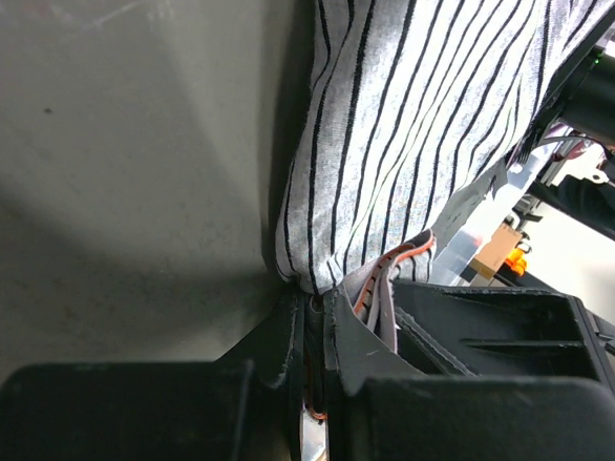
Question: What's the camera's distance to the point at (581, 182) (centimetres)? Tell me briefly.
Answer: Approximately 120.6 cm.

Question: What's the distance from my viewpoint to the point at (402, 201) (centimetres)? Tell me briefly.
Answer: Roughly 12.8 cm from the viewpoint.

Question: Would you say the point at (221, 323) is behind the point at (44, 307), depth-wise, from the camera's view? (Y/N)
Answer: Y

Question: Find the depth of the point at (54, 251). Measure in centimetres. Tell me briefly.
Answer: Roughly 6.1 cm.

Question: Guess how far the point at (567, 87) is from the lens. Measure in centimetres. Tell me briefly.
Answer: Looks like 34.0 cm.

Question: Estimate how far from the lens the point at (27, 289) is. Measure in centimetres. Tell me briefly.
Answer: About 6.1 cm from the camera.

